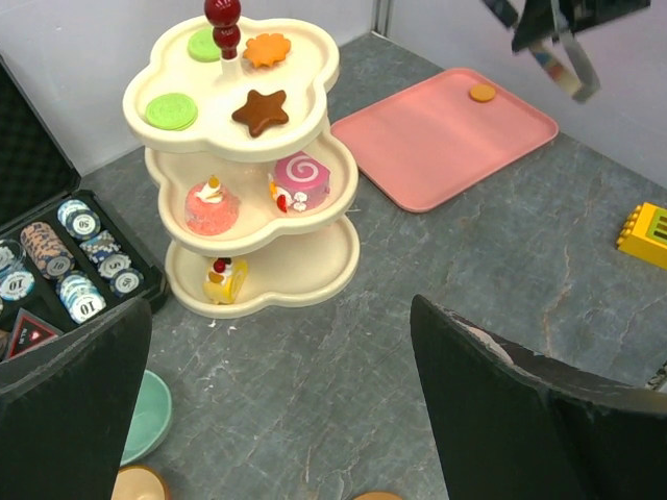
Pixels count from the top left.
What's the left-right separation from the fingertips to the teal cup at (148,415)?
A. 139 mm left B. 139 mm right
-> A
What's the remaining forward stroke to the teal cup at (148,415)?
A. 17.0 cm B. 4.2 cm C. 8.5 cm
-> C
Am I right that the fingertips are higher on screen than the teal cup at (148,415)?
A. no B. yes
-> B
